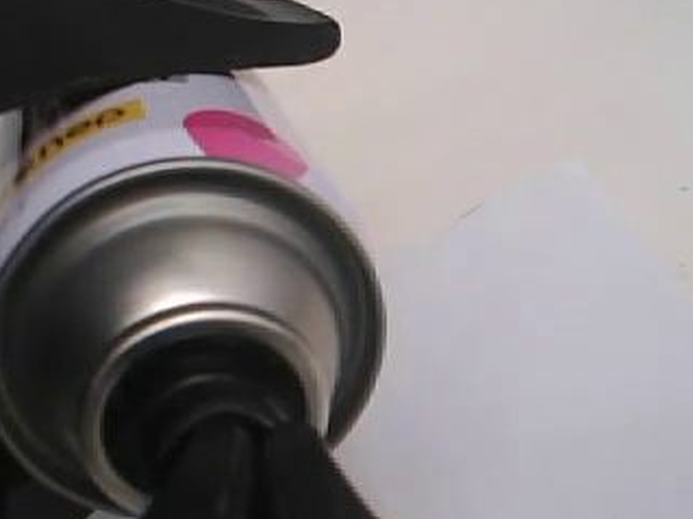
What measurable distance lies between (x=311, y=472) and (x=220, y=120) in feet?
0.221

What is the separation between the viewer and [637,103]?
1.074 feet

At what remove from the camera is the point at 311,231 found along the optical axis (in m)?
0.147

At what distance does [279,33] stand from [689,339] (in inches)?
5.66

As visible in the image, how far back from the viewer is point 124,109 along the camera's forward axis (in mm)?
157

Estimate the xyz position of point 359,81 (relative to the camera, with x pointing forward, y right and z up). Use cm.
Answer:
(37.2, 0.4, 6.2)

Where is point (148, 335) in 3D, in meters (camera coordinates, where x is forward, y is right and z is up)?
(0.131, -0.025, -0.009)

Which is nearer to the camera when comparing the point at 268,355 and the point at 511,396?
the point at 268,355

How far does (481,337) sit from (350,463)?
4.9 cm

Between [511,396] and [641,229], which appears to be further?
[641,229]

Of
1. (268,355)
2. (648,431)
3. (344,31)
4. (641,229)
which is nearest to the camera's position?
(268,355)

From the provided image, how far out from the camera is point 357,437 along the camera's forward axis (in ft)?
0.920

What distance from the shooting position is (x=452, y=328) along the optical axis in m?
0.294

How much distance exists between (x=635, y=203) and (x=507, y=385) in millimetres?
66

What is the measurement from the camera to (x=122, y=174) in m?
0.139

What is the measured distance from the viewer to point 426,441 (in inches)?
10.77

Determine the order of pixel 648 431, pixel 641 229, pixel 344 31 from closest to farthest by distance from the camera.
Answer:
1. pixel 648 431
2. pixel 641 229
3. pixel 344 31

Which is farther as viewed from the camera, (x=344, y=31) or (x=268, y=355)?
(x=344, y=31)

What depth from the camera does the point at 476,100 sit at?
0.348 metres

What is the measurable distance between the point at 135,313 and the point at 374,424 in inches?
6.14

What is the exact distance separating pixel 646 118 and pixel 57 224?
0.738ft

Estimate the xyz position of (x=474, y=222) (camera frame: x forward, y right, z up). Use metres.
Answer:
(0.315, 0.037, 0.011)

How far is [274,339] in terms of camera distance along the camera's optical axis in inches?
5.33
